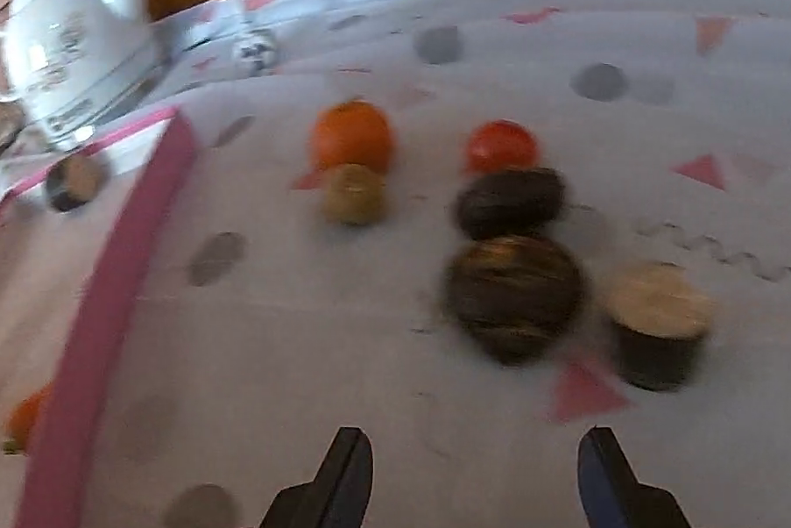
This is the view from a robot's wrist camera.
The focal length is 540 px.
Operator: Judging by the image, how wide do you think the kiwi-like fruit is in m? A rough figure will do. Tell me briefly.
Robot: It's about 0.03 metres across.
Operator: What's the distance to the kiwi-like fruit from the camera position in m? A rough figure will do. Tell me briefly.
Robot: Its depth is about 0.21 metres.
